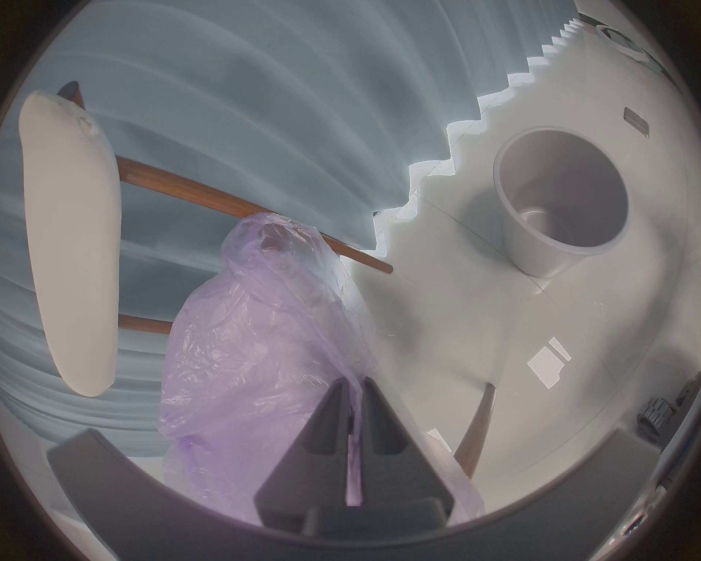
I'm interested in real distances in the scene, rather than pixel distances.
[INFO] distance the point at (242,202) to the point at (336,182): 11.9 inches
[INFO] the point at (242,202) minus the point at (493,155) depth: -7.8 inches
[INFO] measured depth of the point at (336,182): 18.2 inches
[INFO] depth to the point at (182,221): 12.1 inches
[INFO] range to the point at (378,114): 14.6 inches
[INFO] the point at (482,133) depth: 17.5 inches
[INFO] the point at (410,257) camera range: 21.3 inches
